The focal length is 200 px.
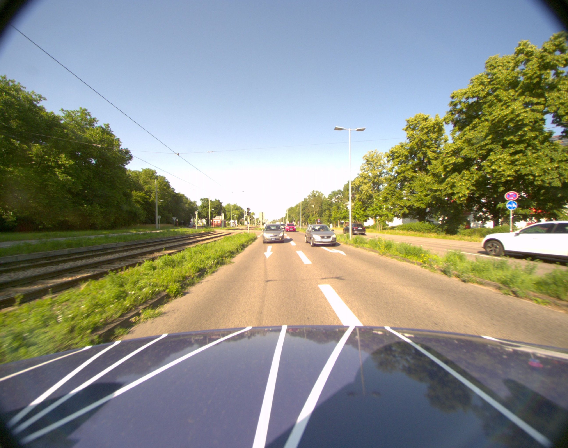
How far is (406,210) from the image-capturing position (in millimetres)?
30670

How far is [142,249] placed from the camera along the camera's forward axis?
11917 mm

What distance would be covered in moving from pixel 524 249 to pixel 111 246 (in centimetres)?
2110

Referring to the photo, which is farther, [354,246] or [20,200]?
[20,200]

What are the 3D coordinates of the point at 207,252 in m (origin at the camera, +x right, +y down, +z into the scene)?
(-3.69, 1.24, 9.49)

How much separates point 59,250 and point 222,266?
8.82 m

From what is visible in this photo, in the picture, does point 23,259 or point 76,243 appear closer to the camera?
point 23,259

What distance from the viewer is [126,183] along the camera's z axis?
3839 centimetres

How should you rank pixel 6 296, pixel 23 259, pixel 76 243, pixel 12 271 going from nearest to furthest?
pixel 6 296
pixel 12 271
pixel 23 259
pixel 76 243

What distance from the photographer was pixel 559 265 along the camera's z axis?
7645 mm

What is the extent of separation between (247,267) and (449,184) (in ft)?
70.3

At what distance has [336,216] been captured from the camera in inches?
2193

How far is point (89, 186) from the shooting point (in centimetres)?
3783

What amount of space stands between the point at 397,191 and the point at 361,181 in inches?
502

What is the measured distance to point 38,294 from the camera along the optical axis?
4751 millimetres

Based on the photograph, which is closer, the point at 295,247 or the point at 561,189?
the point at 295,247

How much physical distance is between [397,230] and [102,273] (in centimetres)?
3006

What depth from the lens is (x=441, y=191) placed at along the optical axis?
70.0ft

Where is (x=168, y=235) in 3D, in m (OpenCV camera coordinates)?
(-11.96, 0.98, 20.48)

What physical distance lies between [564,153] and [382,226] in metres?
24.0

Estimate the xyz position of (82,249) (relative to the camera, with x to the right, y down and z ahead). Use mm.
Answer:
(-11094, 1274, 10903)

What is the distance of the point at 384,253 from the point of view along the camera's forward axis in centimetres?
873

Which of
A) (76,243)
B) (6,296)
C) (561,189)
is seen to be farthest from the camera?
(561,189)
